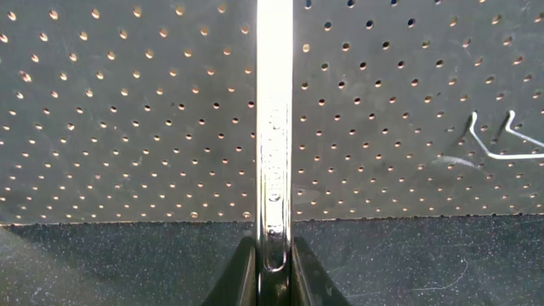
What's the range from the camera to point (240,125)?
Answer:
Its depth is about 0.213 metres.
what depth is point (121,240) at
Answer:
Roughly 0.271 metres from the viewpoint.
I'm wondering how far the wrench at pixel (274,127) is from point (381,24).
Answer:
It comes to 0.132 metres.
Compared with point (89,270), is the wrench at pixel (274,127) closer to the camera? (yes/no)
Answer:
yes
